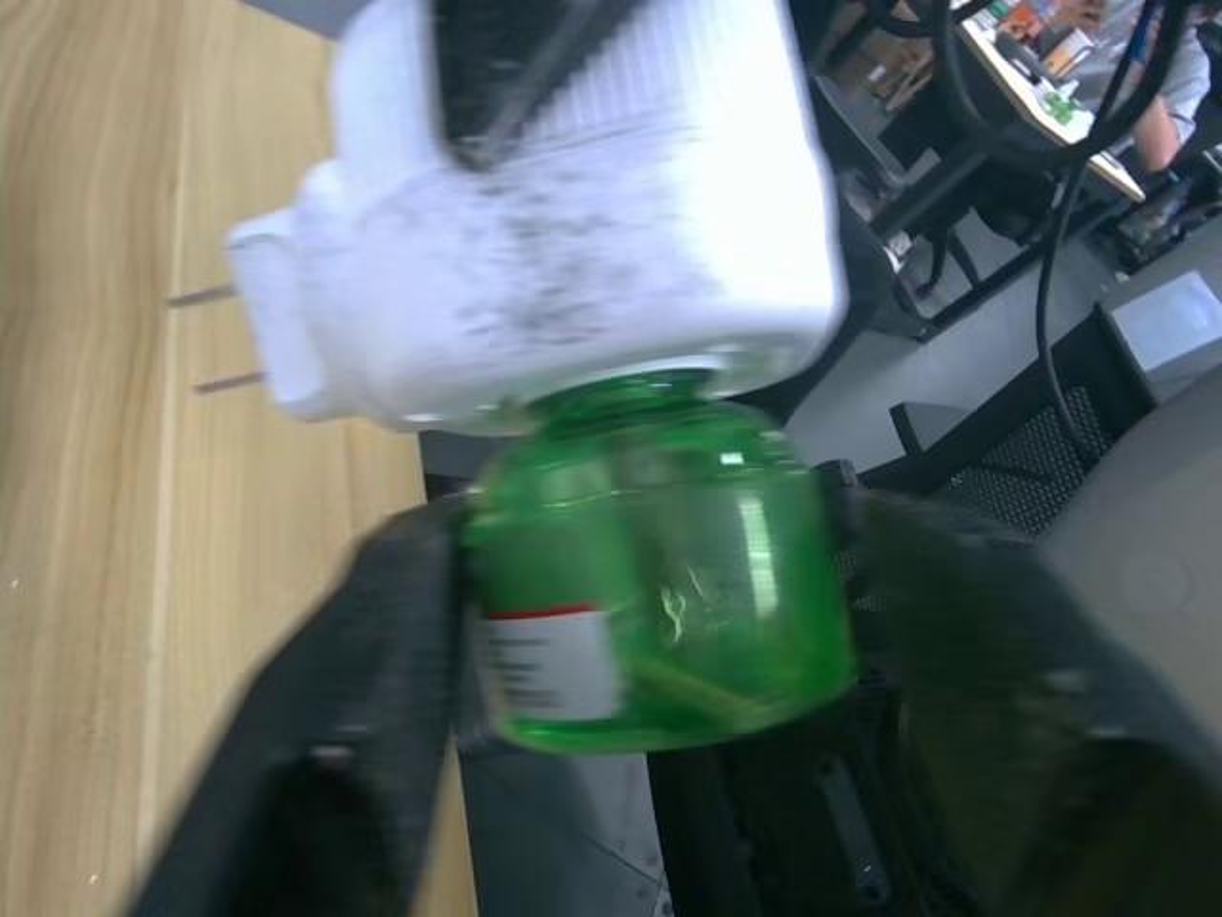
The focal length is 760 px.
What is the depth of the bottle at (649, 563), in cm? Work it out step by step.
Real span ≈ 4.3 cm
Opposite edges: (469, 600), (828, 528)
Span in the image = √((828 − 469)² + (600 − 528)²) = 366 px
Depth = focal length × real span / span in the image = 760 × 4.3 / 366 = 8.9 cm
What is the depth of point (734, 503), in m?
0.081
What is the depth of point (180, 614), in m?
0.243
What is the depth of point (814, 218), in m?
0.073
